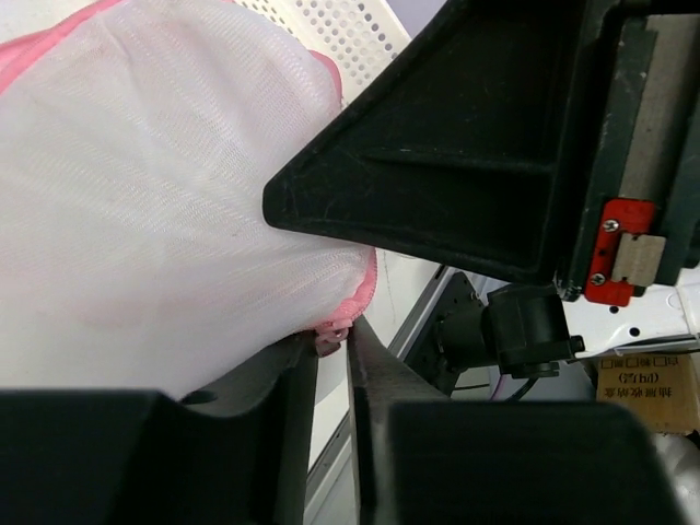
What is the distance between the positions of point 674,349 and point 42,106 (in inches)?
30.38

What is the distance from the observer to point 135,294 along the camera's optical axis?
0.138m

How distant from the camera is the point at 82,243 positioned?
138 millimetres

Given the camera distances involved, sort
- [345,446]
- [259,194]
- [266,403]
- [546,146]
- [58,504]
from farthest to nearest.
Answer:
[345,446] → [259,194] → [546,146] → [266,403] → [58,504]

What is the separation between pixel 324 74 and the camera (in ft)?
0.434

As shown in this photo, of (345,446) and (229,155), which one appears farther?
(345,446)

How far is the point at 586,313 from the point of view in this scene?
0.349 meters

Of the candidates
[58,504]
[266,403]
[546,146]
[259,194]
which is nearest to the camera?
[58,504]

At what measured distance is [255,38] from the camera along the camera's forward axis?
13.0 cm

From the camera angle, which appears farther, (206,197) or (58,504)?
(206,197)

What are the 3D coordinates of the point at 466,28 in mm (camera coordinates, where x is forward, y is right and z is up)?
(94, 26, 52)

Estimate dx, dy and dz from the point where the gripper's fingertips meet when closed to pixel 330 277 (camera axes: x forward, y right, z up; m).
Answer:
(-0.024, 0.001, 0.014)

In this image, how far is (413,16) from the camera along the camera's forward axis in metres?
0.571

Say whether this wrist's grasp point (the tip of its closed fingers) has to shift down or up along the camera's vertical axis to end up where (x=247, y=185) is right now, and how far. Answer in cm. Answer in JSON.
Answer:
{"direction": "up", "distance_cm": 4.3}

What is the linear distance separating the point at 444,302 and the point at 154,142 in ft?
1.331

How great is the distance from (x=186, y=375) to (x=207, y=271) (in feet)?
0.114

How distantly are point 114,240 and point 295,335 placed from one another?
70mm

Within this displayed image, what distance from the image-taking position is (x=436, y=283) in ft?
1.667

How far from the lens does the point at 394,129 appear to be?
106 mm

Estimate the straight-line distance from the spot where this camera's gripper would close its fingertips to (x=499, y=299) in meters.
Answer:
0.289

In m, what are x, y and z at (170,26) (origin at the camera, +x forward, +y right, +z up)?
(0.135, -0.057, 0.076)

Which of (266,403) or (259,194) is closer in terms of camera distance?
(266,403)

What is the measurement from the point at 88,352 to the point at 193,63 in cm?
10.2

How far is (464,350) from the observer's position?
1.439 feet

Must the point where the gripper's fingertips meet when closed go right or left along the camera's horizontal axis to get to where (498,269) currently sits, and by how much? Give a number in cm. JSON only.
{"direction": "right", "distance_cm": 4.0}

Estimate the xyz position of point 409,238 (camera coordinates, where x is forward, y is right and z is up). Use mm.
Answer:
(110, 16, 7)

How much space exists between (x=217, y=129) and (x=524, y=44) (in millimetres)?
91
